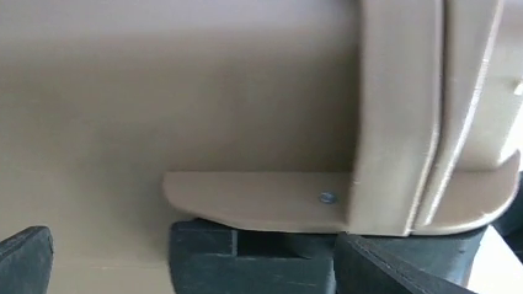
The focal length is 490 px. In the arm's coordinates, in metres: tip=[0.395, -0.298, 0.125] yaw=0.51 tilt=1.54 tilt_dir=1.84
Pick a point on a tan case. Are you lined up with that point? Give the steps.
Tan case: pixel (311, 46)
Where the gripper would land if it went straight down: (191, 239)
Gap right in the image ~ -0.032 m, after correcting for the viewing angle (in raw pixels, the point is right of the landing spot)
Gap up in the image ~ 0.045 m
Image right, in the arm's axes = (cos(yaw), sin(yaw)) = (cos(0.51), sin(0.51)) = (0.873, 0.488)
Image up, in the arm's axes = (-sin(yaw), cos(yaw)) = (-0.488, 0.873)
Move = gap right * image right + gap up * image up = -0.032 * (0.873, 0.488) + 0.045 * (-0.488, 0.873) = (-0.050, 0.024) m
Goal = tip + move = (0.395, -0.298) + (-0.050, 0.024) = (0.345, -0.274) m
Length of the move = sqrt((-0.050)**2 + 0.024**2) = 0.055 m
Lined up (within 0.02 m)? 0.055 >= 0.02, so no
